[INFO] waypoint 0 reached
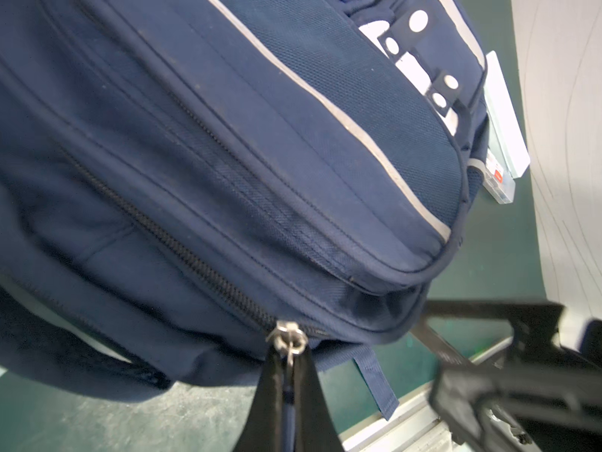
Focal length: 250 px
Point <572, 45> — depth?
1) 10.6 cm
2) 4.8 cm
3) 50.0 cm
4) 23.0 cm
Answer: 3
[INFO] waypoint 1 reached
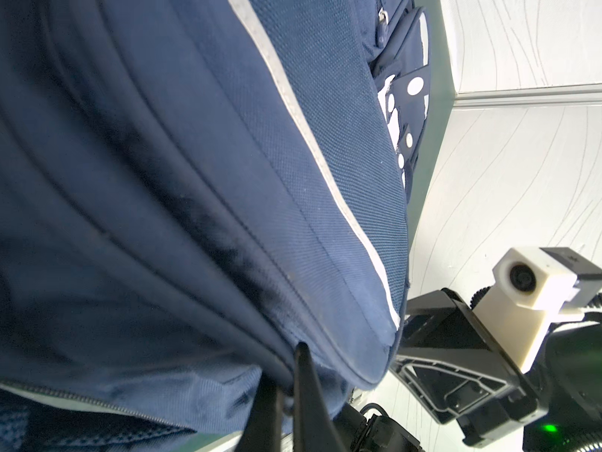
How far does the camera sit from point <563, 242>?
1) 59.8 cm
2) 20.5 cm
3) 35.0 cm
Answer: 1
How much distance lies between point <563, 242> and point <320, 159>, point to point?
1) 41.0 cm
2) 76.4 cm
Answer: 2
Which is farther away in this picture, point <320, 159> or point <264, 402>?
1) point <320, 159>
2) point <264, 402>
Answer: 1
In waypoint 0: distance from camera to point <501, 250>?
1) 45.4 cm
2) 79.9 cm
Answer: 1
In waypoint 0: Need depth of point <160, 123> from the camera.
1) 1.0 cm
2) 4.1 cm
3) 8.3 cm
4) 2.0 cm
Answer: 3
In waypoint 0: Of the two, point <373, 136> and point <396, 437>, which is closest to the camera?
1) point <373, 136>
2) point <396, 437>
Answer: 1
